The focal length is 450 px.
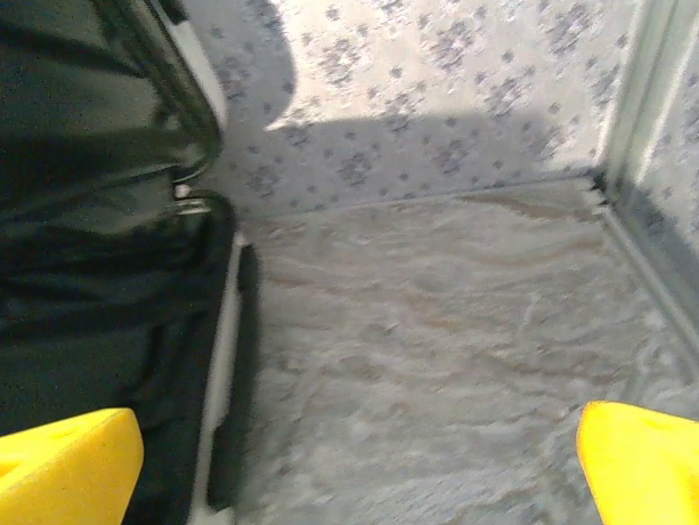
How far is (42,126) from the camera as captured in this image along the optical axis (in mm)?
366

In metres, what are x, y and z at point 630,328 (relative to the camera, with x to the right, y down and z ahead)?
(0.240, 0.056, 0.375)

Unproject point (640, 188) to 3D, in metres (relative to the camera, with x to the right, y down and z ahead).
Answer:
(0.341, -0.086, 0.512)

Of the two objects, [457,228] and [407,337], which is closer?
[407,337]

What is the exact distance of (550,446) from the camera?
12.49 inches

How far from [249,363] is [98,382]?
0.433 ft

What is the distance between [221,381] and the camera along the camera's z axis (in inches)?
11.47

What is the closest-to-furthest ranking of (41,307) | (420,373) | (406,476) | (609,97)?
1. (406,476)
2. (420,373)
3. (41,307)
4. (609,97)

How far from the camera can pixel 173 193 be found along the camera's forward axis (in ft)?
1.387

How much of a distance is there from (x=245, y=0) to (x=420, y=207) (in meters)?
0.280

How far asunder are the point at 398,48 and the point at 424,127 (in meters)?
0.093

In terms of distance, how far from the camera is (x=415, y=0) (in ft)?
1.363

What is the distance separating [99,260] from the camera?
1.450 feet

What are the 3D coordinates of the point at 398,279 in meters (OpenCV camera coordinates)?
(0.050, 0.017, 0.452)

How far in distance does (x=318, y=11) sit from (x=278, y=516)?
432 millimetres

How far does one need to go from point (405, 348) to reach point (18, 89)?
37.4cm

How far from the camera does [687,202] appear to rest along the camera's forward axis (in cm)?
44.1

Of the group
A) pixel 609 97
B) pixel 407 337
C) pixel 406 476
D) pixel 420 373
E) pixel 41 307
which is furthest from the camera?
pixel 609 97

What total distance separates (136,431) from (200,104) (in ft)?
1.129

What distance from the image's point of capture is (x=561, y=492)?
296 mm

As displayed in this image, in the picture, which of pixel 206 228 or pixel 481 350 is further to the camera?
pixel 206 228

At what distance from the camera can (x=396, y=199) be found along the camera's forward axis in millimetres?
568
